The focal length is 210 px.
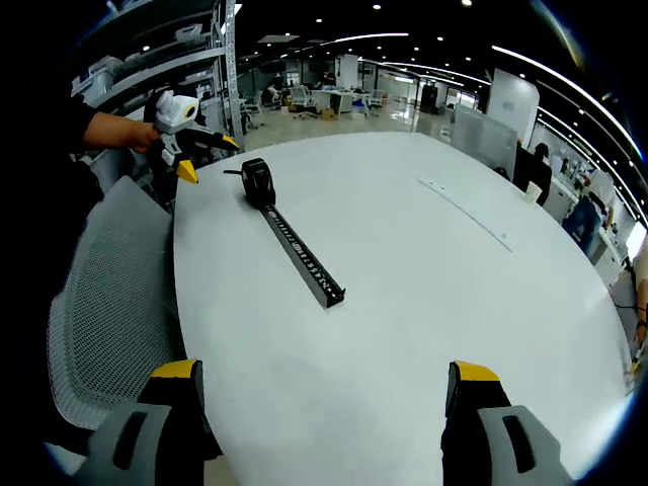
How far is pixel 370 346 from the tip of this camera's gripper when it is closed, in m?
0.104

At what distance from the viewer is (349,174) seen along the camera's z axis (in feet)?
1.501

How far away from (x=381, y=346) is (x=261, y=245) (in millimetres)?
217

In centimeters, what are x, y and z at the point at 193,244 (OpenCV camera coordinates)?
(-22.6, -2.2, 31.5)

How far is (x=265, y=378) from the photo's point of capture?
0.620ft

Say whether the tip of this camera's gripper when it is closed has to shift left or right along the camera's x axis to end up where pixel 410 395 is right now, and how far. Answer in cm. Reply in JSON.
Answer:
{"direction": "right", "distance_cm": 8.2}

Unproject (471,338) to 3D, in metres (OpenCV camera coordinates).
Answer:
(0.179, 0.101, 0.209)

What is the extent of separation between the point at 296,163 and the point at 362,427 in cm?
54.0

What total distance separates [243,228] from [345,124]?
3622 mm

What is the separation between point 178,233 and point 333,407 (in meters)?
0.384

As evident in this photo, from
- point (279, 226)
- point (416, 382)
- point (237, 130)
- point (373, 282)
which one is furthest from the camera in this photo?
point (237, 130)

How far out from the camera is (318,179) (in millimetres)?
440

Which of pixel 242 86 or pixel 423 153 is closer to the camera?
pixel 423 153

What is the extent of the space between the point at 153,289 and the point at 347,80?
5.244 meters

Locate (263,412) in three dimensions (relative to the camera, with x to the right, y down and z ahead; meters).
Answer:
(-0.062, 0.153, 0.164)

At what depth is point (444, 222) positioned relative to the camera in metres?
0.351

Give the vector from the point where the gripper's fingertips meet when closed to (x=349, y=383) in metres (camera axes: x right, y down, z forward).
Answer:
(0.019, 0.064, 0.063)

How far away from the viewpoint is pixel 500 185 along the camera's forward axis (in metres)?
0.498

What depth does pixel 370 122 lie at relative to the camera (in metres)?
3.307

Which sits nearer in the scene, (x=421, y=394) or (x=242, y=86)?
(x=421, y=394)

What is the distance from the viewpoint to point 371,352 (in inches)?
8.24

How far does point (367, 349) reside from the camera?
21.1 centimetres

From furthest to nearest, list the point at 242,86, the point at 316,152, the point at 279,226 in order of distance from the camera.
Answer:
the point at 242,86
the point at 316,152
the point at 279,226

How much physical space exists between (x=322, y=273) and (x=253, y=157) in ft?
1.616

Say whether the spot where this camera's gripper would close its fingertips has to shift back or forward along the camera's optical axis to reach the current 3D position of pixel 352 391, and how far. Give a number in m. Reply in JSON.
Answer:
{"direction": "forward", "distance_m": 0.057}

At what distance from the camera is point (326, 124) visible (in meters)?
3.121

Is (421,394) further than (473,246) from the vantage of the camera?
No
